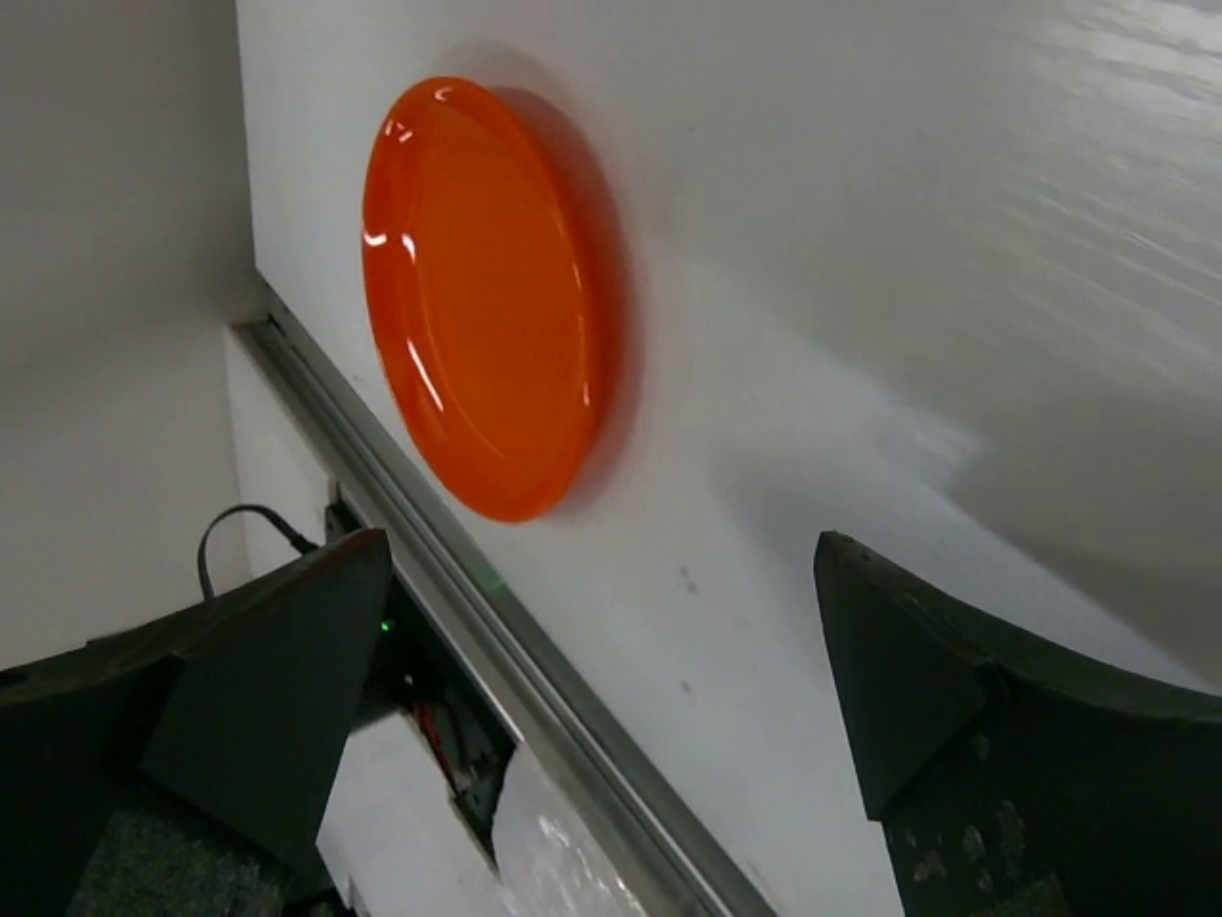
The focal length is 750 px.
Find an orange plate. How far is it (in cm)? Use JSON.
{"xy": [482, 295], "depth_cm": 26.6}
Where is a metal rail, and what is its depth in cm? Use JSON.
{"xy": [673, 864], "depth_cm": 28.1}
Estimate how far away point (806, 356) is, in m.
0.175
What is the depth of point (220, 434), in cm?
60.2
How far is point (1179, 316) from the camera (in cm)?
11.8
